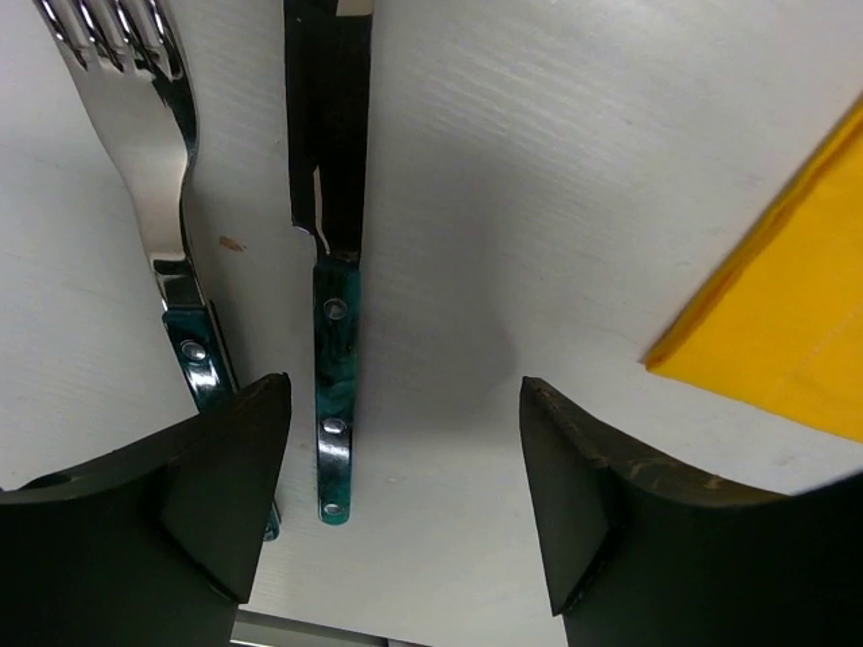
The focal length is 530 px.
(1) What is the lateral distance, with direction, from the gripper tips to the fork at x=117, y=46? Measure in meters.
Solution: Maybe 0.056 meters left.
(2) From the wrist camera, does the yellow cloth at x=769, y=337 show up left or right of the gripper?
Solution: Right, I think.
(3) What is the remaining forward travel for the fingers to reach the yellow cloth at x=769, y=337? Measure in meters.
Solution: It's 0.012 meters.
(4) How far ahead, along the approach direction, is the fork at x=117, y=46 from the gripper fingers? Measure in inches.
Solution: It's 1.1 inches.
